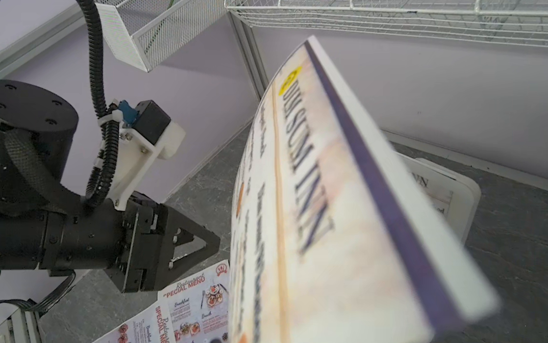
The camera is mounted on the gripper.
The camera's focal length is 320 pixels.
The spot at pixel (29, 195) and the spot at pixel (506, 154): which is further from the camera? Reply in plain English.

the spot at pixel (506, 154)

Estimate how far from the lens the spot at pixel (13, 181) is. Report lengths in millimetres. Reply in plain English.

Depth: 153 millimeters.

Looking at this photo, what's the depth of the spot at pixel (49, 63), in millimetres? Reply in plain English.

I'd say 512 millimeters.

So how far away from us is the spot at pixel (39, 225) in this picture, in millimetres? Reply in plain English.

Estimated at 181 millimeters.

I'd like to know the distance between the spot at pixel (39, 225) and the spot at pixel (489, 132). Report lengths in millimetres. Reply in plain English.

Somewhere around 585 millimeters.

